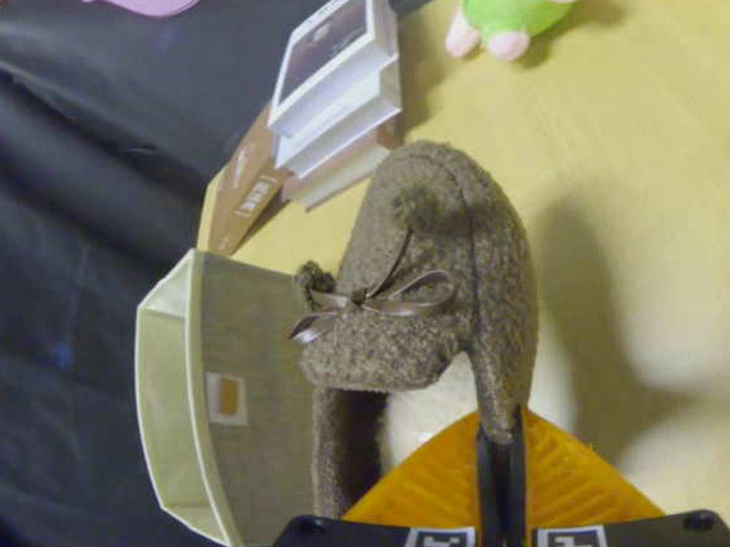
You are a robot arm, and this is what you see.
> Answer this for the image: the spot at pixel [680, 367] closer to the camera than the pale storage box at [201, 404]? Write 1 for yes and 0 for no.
1
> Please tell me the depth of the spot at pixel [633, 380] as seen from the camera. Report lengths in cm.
22.5 centimetres
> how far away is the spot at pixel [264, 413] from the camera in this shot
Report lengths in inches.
12.0 inches
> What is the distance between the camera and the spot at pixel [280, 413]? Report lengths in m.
0.315 metres
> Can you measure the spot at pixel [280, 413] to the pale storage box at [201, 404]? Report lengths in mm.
70 millimetres
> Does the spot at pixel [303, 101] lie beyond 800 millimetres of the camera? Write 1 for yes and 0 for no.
0
